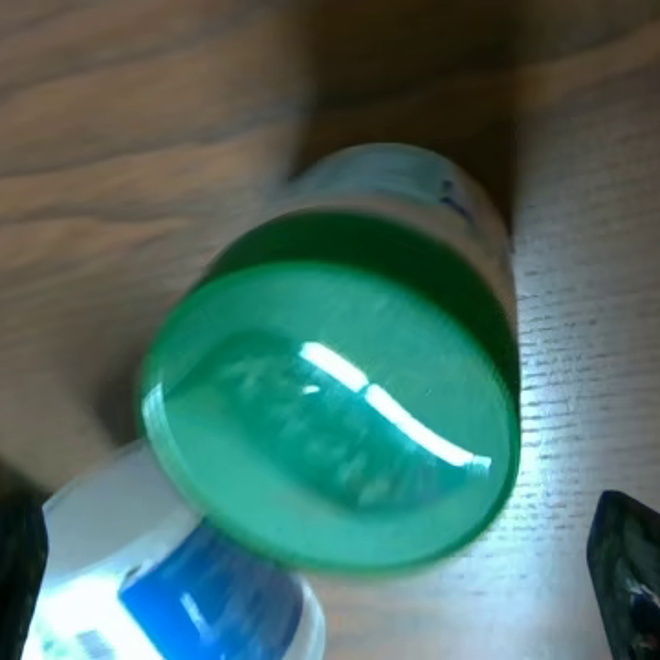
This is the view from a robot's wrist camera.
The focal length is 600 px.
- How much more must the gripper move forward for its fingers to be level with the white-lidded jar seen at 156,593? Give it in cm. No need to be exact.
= 4
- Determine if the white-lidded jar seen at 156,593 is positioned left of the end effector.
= yes
